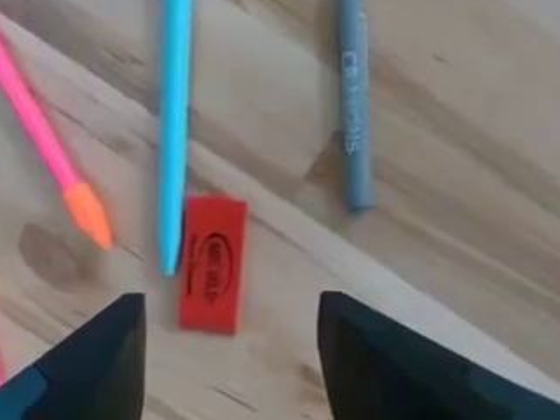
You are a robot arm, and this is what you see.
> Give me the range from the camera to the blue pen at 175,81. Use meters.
0.185
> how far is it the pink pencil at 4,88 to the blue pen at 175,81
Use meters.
0.061
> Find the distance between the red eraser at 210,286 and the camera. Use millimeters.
198
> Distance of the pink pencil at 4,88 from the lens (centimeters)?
18.4
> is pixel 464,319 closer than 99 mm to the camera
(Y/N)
N
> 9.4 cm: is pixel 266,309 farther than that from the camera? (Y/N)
Y
